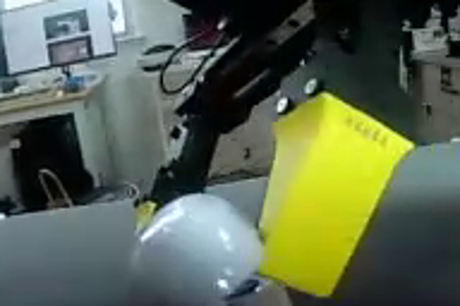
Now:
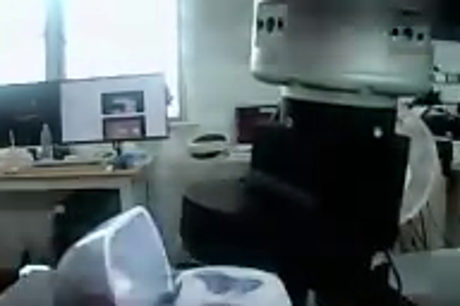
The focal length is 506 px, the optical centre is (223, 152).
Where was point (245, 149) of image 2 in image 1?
[197, 56]
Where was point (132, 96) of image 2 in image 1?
[76, 16]
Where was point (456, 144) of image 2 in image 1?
[416, 33]
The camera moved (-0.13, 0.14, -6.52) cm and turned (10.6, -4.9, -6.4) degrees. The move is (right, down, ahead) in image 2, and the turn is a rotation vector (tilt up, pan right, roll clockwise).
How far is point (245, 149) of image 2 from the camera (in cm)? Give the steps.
Match in image 1: (197, 56)
Lens distortion: small
With the camera's turn undone = (197, 56) rotated by (-10.6, 4.9, 6.4) degrees = (246, 151)
Shift in y = 151 − 149 = 2 px, too small to triangulate
Depth by eye ≈ 243.1 cm
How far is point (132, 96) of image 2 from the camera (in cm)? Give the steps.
Match in image 1: (76, 16)
Lens distortion: too large to triangulate
Depth by eye ≈ 255.4 cm
